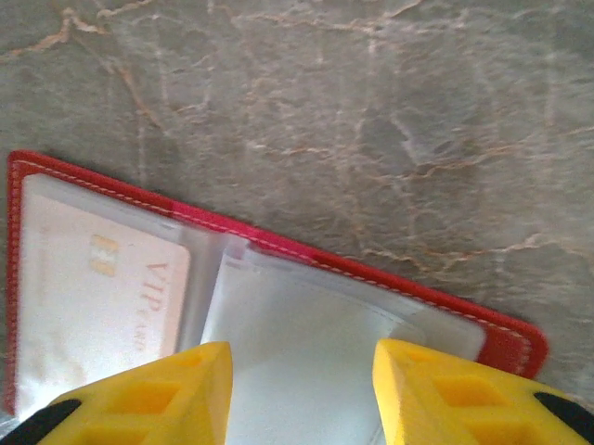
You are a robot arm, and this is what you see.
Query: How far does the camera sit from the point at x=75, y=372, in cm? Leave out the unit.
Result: 11.7
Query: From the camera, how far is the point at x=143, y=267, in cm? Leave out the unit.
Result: 10.1
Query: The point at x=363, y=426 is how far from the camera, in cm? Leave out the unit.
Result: 9.9
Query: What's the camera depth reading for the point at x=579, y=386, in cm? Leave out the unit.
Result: 8.4
